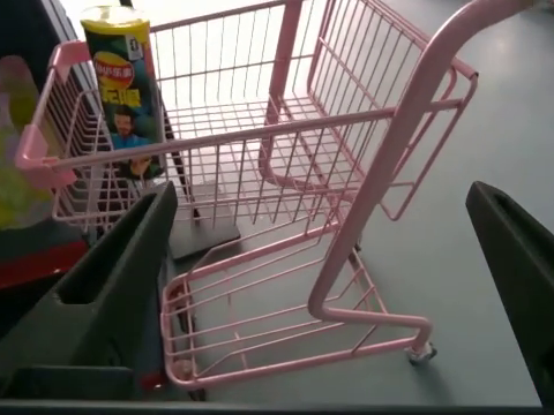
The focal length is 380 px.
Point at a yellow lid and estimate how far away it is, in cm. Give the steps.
Location: (105, 19)
Opposite edges: (81, 20), (148, 20)
Size in pixels = 148 - 81 = 67 px
True size: about 6.3 cm
Depth = focal length * true size / size in pixels = 380 * 6.3 / 67 = 35.7 cm
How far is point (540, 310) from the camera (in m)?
0.083
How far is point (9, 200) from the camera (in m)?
0.560
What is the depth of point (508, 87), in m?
1.923
